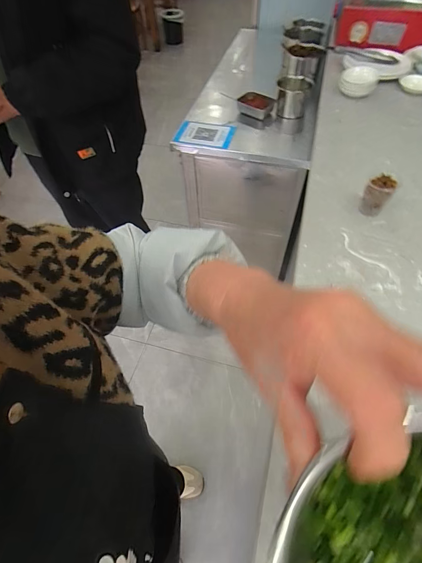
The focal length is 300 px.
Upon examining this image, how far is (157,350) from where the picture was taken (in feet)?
4.533

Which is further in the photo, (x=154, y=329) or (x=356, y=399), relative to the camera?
(x=154, y=329)

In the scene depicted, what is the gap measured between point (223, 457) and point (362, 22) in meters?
1.601

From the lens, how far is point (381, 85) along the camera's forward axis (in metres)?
0.875

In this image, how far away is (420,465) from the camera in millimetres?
169

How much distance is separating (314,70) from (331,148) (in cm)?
65.0

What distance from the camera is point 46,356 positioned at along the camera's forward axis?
0.208 metres

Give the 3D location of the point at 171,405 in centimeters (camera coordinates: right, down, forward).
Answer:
(-16.6, 52.2, 125.5)

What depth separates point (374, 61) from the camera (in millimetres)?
983

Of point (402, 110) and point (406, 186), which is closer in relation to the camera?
point (406, 186)

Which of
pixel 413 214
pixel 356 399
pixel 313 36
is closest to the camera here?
pixel 356 399

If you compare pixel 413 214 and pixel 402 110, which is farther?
pixel 402 110

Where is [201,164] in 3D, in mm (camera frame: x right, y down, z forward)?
(-34, -421, 1075)

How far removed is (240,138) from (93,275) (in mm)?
953

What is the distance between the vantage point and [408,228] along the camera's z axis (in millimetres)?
588

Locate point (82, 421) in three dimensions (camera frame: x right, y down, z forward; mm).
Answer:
(-94, 102, 218)

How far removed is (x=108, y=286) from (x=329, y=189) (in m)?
0.566

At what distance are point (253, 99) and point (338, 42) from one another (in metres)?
0.321

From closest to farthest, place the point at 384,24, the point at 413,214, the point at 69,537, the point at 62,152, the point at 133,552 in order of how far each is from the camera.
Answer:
the point at 69,537 → the point at 133,552 → the point at 413,214 → the point at 62,152 → the point at 384,24

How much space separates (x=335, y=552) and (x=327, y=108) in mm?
1021

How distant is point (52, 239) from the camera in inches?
9.92

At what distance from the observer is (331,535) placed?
0.168 m

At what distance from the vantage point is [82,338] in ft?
0.735
